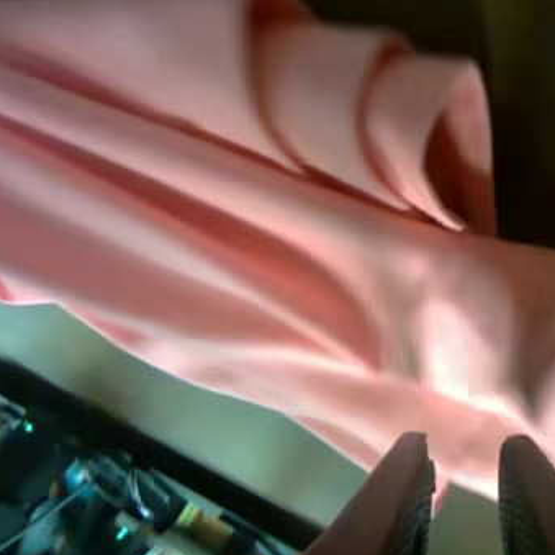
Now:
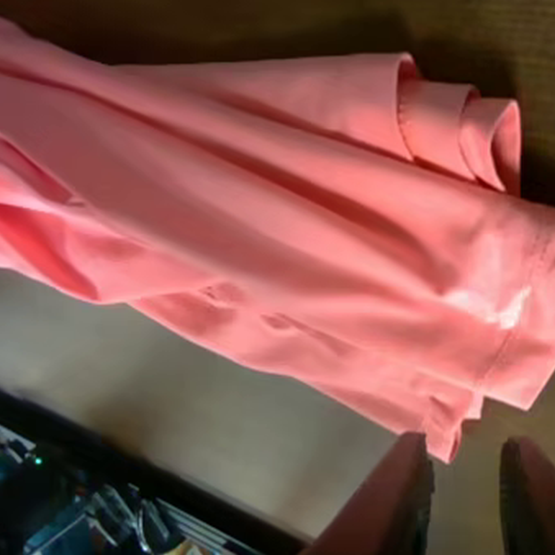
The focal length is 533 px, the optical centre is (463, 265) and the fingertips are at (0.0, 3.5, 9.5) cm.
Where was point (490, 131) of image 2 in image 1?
[423, 127]
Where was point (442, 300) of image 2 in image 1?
[383, 376]
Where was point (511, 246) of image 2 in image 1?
[477, 325]
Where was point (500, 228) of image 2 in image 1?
[456, 296]
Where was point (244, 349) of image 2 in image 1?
[180, 368]
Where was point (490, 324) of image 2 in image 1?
[461, 402]
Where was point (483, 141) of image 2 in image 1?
[412, 146]
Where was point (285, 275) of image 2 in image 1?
[170, 315]
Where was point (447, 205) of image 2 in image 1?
[370, 250]
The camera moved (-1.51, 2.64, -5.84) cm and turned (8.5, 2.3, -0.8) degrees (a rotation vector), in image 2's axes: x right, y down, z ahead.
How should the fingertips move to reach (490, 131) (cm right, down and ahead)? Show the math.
In image 1: (423, 127)
Lens distortion: small
Corrected for the turn = (423, 127) rotated by (-8.5, -2.3, 0.8) degrees = (404, 208)
Parallax in x = 404 - 490 = -86 px
Pixels from centre = 404 - 463 = -59 px
Depth = (focal length × move right - pixels from centre × move ahead) / parallax = (533 × (-1.51) - (-59) × (-5.84)) / (-86) = (-804.83 - 344.56) / (-86) = -1149.39 / (-86) = 13.4 cm
Right of the camera = (x - centre x) × depth / focal length = (490 - 463) × 13.4 / 533 = 0.7 cm
Down from the camera = (y - centre y) × depth / focal length = (131 - 265) × 13.4 / 533 = -3.4 cm
From the fingertips = (right, down, depth) - fingertips = (0.7, -3.4, 13.4) - (0.0, 3.5, 9.5) = (0.7, -6.9, 3.9) cm
If I closed now, would that point be between the fingertips? no
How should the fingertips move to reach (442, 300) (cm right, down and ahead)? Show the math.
In image 1: (383, 376)
Lens distortion: small
Corrected for the turn = (383, 376) rotated by (-8.5, -2.3, 0.8) degrees = (355, 462)
Parallax in y = 462 - 300 = 162 px
Pixels from centre = 462 - 265 = 197 px
Depth = (focal length × move down - pixels from centre × move ahead) / parallax = (533 × 2.64 - 197 × (-5.84)) / 162 = (1407.12 - (-1150.48)) / 162 = 2557.6 / 162 = 15.8 cm
Right of the camera = (x - centre x) × depth / focal length = (442 - 463) × 15.8 / 533 = -0.6 cm
Down from the camera = (y - centre y) × depth / focal length = (300 - 265) × 15.8 / 533 = 1.0 cm
From the fingertips = (right, down, depth) - fingertips = (-0.6, 1.0, 15.8) - (0.0, 3.5, 9.5) = (-0.6, -2.5, 6.3) cm
If I closed now, would that point be between the fingertips? no
